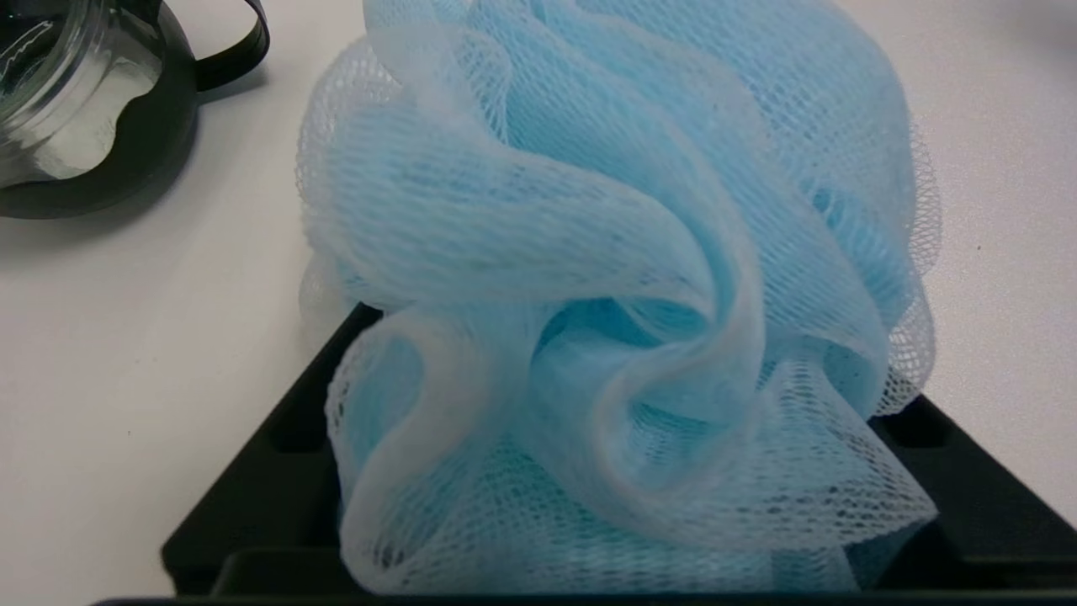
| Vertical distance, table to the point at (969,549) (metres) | 0.085 |
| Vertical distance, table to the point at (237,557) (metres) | 0.088 |
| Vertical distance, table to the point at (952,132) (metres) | 0.000 |
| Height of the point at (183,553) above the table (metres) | 0.086 |
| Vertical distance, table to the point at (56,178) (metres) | 0.032 |
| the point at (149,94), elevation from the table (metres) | 0.031 |
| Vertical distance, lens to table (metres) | 0.151 |
